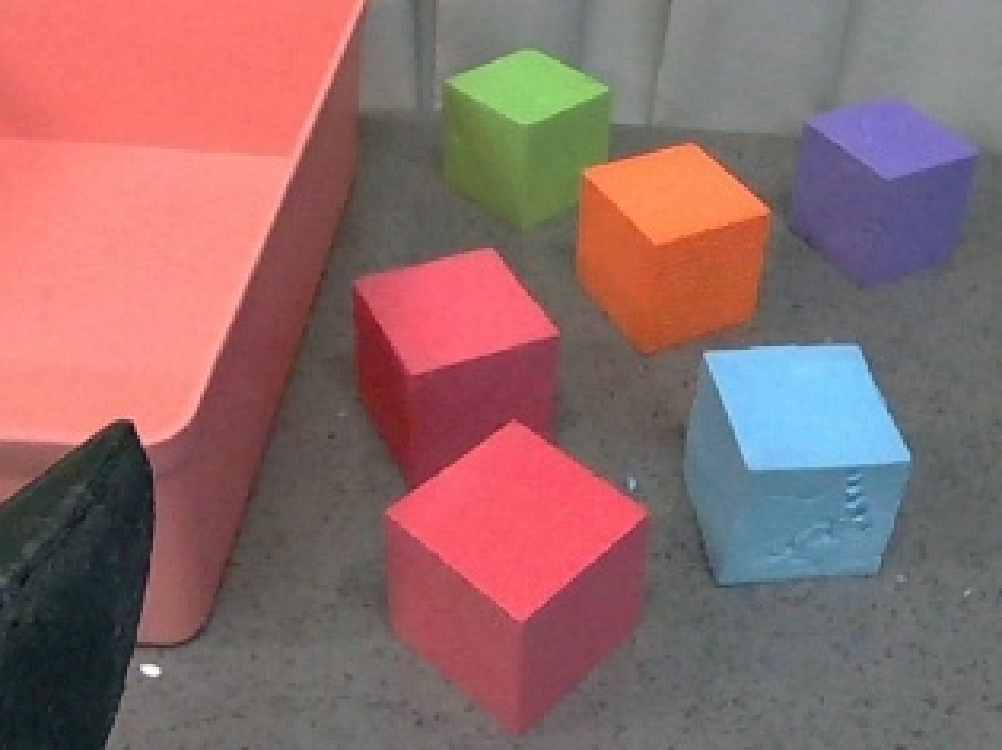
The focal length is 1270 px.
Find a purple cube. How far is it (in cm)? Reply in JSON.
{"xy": [885, 176], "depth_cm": 57.8}
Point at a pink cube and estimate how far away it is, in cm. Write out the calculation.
Location: (516, 554)
Edge pixels: (431, 481), (606, 657)
Span in pixels = √((606 - 431)² + (657 - 481)²) = 248 px
True span ≈ 8.1 cm
Depth = focal length × true span / span in pixels = 1270 × 8.1 / 248 = 41.5 cm
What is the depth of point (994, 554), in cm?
46.9
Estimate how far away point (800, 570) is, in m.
0.450
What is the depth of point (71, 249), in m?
0.591
